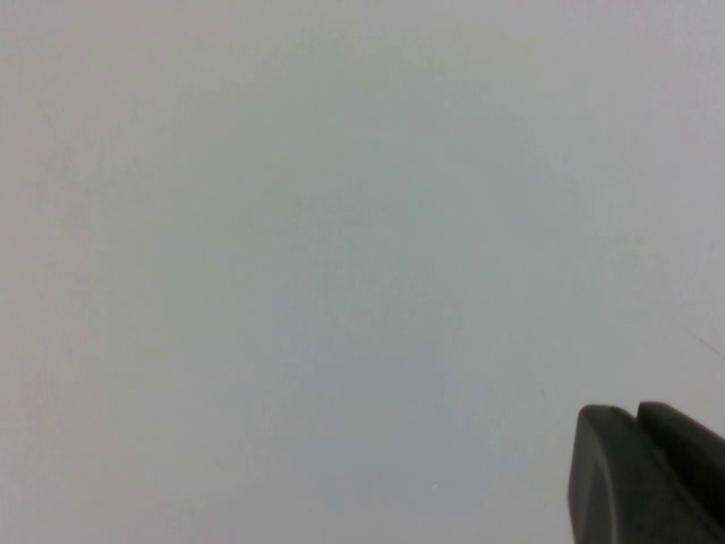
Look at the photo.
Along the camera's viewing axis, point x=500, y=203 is 38.0 centimetres out.
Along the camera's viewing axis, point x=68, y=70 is 37.5 centimetres out.
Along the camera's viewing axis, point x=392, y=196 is 37.9 centimetres out.
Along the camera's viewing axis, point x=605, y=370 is 38.7 centimetres out.
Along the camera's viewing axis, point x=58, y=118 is 37.7 centimetres out.
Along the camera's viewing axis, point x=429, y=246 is 38.1 centimetres out.
